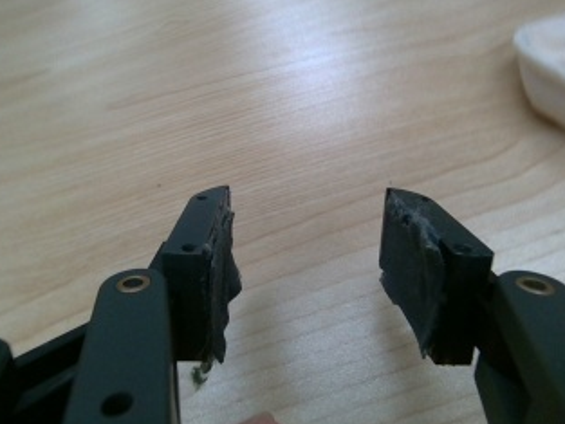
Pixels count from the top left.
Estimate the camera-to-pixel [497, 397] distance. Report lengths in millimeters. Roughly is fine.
67

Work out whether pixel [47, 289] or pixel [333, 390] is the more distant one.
pixel [47, 289]

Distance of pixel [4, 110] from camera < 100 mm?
no

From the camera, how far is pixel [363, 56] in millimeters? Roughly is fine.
177

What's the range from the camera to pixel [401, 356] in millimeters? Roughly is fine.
105

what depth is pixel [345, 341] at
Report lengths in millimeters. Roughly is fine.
109

